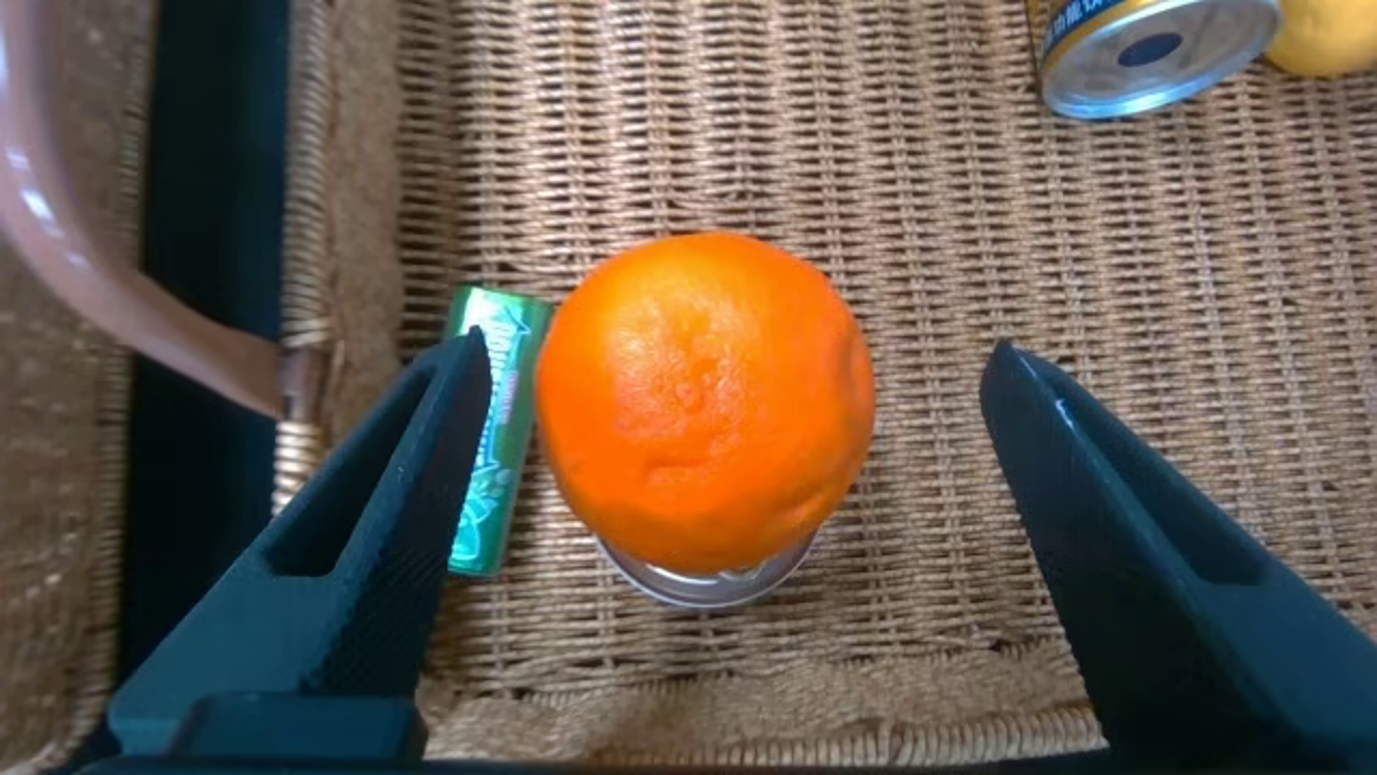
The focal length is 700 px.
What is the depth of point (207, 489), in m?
0.21
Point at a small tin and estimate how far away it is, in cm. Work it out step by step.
Position in the image: (1130, 52)
Endpoints: (1038, 59), (1253, 59)
Size in the image = 1253 - 1038 = 215 px
Real size ≈ 6.9 cm
Distance from the camera = focal length * real size / size in the image = 700 * 6.9 / 215 = 22.5 cm
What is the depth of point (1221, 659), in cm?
7.1
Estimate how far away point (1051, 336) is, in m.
0.25
